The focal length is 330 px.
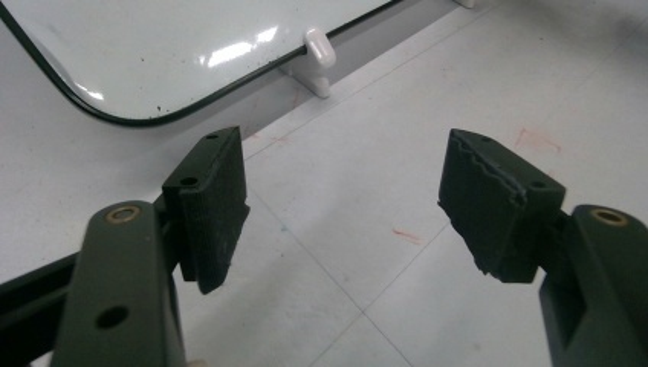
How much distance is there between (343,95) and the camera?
20.5 cm

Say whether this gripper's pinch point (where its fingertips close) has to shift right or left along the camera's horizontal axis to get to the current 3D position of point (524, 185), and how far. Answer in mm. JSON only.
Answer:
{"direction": "right", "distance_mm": 42}

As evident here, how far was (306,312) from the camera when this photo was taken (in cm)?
13.5

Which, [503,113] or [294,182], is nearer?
[294,182]

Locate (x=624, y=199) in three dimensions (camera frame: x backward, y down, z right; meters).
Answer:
(-0.184, 0.009, 0.168)

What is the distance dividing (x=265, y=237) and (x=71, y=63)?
0.102 metres

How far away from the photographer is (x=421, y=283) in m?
0.146

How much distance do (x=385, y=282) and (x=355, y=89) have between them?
12.1 cm

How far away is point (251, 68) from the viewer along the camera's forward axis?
16.2 centimetres

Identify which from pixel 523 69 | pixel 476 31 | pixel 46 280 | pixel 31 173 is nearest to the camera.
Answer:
pixel 46 280

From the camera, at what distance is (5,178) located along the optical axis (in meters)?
0.153

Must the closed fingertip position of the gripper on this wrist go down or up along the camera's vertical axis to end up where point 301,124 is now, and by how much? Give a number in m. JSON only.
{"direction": "up", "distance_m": 0.029}

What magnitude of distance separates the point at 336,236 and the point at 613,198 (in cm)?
16.0

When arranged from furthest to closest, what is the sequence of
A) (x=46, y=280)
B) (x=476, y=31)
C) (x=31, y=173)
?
(x=476, y=31) → (x=31, y=173) → (x=46, y=280)

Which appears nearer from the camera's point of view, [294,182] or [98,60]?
[98,60]

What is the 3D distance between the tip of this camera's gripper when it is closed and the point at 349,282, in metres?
0.059

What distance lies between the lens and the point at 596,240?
0.211 ft

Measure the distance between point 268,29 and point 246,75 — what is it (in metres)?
0.027

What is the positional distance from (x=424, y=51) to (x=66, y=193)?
0.761 ft

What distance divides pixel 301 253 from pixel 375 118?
9.4 centimetres

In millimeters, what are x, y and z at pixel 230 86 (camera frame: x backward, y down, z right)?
(-157, -46, -45)

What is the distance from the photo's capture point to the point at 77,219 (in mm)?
146

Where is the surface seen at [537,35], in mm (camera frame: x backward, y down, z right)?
(-265, -119, 171)

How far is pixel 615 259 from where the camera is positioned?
0.198 ft

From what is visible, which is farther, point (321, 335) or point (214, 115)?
point (214, 115)

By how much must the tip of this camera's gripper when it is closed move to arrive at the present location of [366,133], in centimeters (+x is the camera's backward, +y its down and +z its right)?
(-8.2, -2.4, 1.9)

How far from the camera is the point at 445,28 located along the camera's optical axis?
10.09 inches
